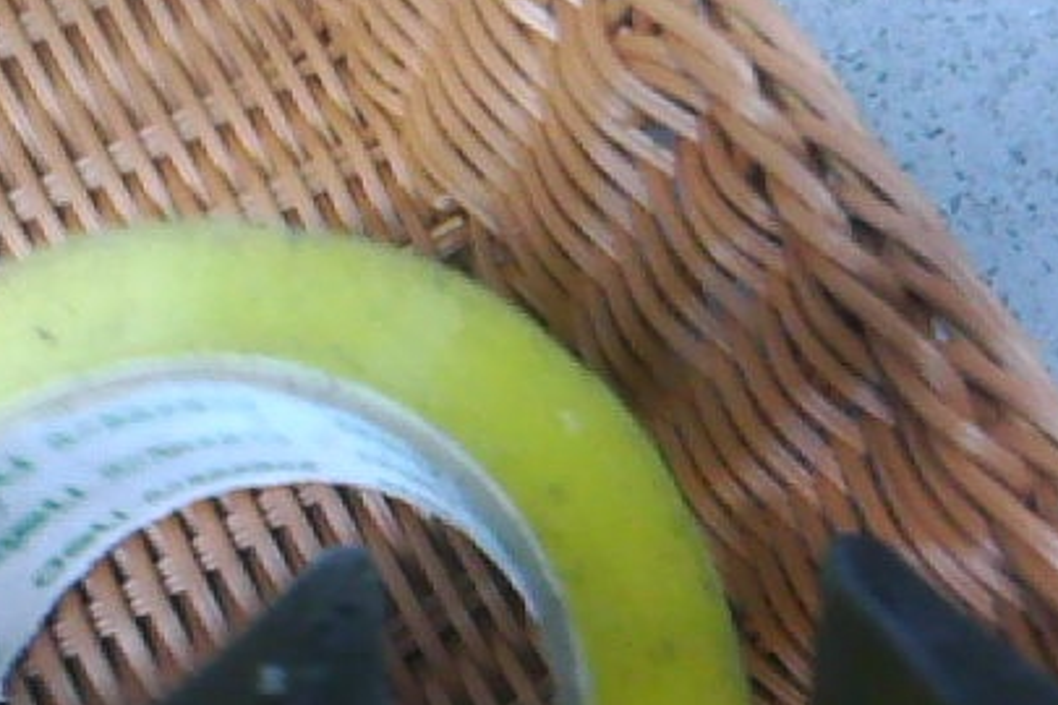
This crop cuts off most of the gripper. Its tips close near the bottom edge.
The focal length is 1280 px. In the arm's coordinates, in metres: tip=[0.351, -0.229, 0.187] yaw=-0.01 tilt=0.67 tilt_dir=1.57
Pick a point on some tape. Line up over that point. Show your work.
Tape: pixel (116, 379)
Where the gripper would land: (586, 696)
Offset right in the picture ≈ -0.049 m
Offset up in the picture ≈ 0.031 m
Picture right, in the arm's axes = (cos(yaw), sin(yaw)) = (cos(-0.01), sin(-0.01)) = (1.000, -0.010)
Picture up, in the arm's axes = (-sin(yaw), cos(yaw)) = (0.010, 1.000)
Move = offset right · picture right + offset up · picture up = -0.049 · (1.000, -0.010) + 0.031 · (0.010, 1.000) = (-0.049, 0.031) m
Target = tip + move = (0.351, -0.229) + (-0.049, 0.031) = (0.302, -0.198) m
Length of the move = √((-0.049)² + 0.031²) = 0.058 m
Lined up before the move (within 0.02 m)? 0.058 ≥ 0.02, so no
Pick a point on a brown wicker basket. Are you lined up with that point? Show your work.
Brown wicker basket: pixel (419, 1)
Where the gripper would land: (586, 696)
Offset right in the picture ≈ -0.025 m
Offset up in the picture ≈ 0.095 m
Picture right, in the arm's axes = (cos(yaw), sin(yaw)) = (cos(-0.01), sin(-0.01)) = (1.000, -0.010)
Picture up, in the arm's axes = (-sin(yaw), cos(yaw)) = (0.010, 1.000)
Move = offset right · picture right + offset up · picture up = -0.025 · (1.000, -0.010) + 0.095 · (0.010, 1.000) = (-0.024, 0.095) m
Target = tip + move = (0.351, -0.229) + (-0.024, 0.095) = (0.327, -0.134) m
Length of the move = √((-0.024)² + 0.095²) = 0.098 m
Lined up (within 0.02 m)? 0.098 ≥ 0.02, so no
